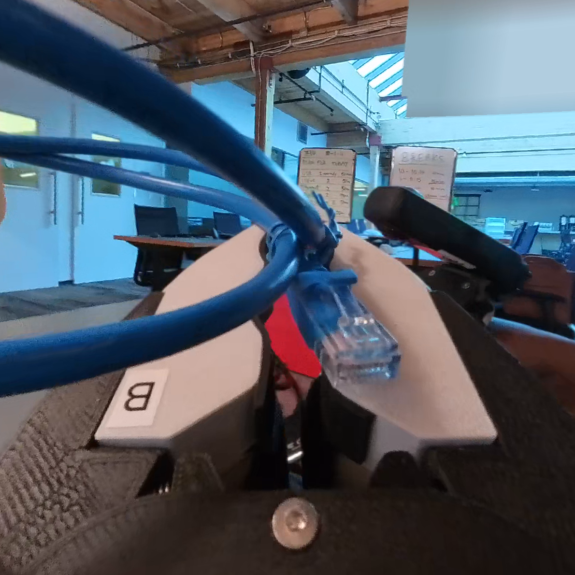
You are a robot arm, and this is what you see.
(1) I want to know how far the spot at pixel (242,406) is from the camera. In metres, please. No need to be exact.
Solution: 0.07 m or so.
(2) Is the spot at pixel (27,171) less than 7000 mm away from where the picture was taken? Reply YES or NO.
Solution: YES
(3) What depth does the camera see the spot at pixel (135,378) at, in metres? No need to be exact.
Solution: About 0.08 m.
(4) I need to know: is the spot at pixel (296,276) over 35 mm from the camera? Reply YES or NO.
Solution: YES
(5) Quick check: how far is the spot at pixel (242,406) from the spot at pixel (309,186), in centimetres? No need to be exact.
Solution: Roughly 168 cm.
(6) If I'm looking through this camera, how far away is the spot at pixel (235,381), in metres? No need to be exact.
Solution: Somewhere near 0.07 m.
